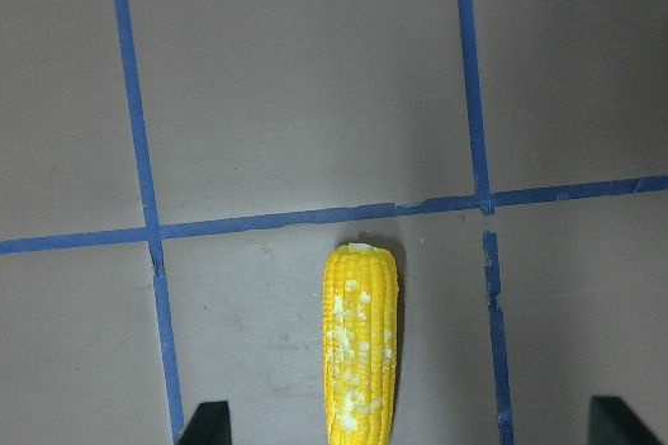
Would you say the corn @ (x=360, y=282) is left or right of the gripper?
left
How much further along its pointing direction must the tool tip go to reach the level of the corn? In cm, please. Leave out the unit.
21
